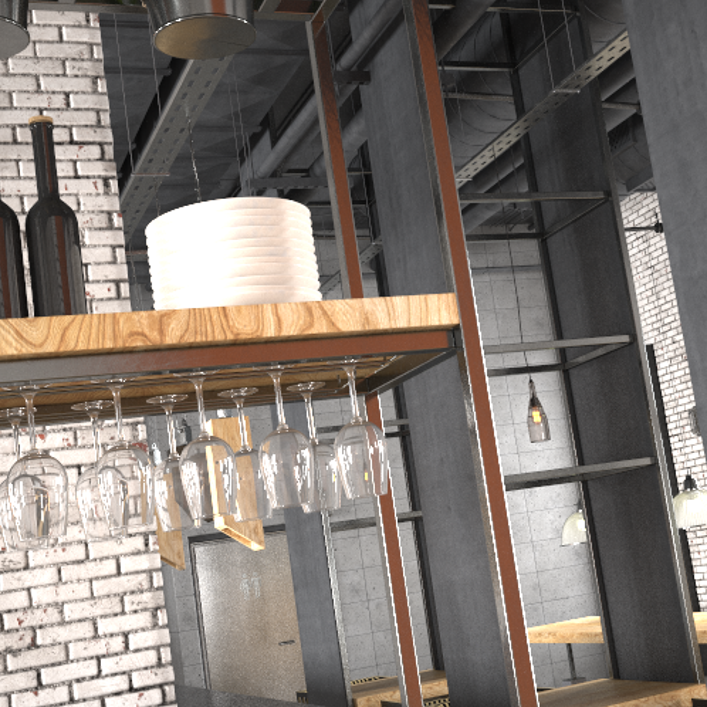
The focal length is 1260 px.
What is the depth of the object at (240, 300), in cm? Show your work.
Edge pixels: (166, 306), (322, 299)
Real size: about 31.7 cm
Size in the image = sqrt((322 - 166)^2 + (306 - 299)^2) = 156 px
Depth = focal length * real size / size in the image = 1260 * 31.7 / 156 = 256.0 cm
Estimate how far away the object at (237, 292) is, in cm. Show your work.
Edge pixels: (153, 293), (321, 294)
Real size: about 34.2 cm
Size in the image = sqrt((321 - 153)^2 + (294 - 293)^2) = 168 px
Depth = focal length * real size / size in the image = 1260 * 34.2 / 168 = 256.5 cm
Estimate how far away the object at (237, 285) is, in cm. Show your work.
Edge pixels: (152, 287), (320, 287)
Real size: about 34.2 cm
Size in the image = 320 - 152 = 168 px
Depth = focal length * real size / size in the image = 1260 * 34.2 / 168 = 256.5 cm
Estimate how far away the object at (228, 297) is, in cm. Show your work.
Edge pixels: (153, 300), (320, 292)
Real size: about 34.0 cm
Size in the image = sqrt((320 - 153)^2 + (300 - 292)^2) = 167 px
Depth = focal length * real size / size in the image = 1260 * 34.0 / 167 = 256.5 cm
